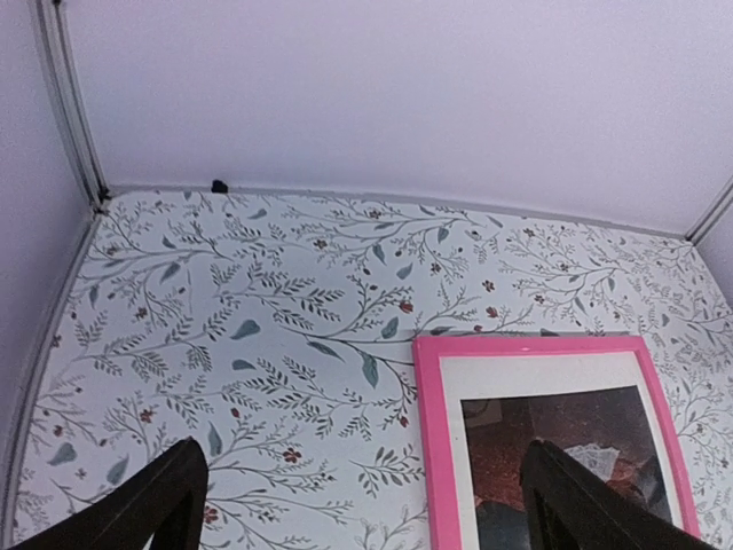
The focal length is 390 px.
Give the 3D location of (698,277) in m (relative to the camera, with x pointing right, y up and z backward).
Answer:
(0.670, -0.016, -0.582)

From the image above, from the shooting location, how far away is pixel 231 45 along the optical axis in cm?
37.0

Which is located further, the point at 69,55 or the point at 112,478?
the point at 69,55

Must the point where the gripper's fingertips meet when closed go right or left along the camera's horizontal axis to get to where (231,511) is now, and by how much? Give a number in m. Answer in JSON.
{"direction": "left", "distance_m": 0.108}

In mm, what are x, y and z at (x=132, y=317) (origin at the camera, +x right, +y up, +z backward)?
(-243, -51, -360)

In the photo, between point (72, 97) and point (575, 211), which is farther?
point (575, 211)

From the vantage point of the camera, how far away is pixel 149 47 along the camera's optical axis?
353mm

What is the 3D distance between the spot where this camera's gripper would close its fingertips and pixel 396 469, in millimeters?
256

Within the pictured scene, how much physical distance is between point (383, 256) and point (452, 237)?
0.355ft

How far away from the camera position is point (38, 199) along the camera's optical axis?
352mm

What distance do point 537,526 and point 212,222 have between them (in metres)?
0.465

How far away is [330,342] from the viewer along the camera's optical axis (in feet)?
1.268

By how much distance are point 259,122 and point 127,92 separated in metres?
0.178

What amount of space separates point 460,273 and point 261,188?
0.295 meters

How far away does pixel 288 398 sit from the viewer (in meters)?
0.342

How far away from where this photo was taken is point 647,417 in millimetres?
366

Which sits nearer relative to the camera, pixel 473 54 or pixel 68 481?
pixel 68 481

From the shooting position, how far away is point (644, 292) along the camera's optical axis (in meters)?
0.520

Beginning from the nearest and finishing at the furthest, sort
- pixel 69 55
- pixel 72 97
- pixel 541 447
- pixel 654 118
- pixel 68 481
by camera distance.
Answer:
1. pixel 541 447
2. pixel 68 481
3. pixel 69 55
4. pixel 72 97
5. pixel 654 118

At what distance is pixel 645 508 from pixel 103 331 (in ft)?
2.011

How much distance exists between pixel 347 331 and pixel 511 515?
0.244m

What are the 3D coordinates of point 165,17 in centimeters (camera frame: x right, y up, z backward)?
(-21.6, 27.5, -32.8)

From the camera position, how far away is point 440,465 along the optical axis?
309 millimetres

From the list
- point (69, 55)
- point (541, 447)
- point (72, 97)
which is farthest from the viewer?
point (72, 97)

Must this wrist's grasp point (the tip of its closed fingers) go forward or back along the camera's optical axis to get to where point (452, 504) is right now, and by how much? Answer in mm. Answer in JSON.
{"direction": "forward", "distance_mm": 192}

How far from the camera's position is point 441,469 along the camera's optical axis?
12.09 inches

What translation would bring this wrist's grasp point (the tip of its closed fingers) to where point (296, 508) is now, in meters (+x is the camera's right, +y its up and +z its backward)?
(-0.056, -0.146, -0.186)
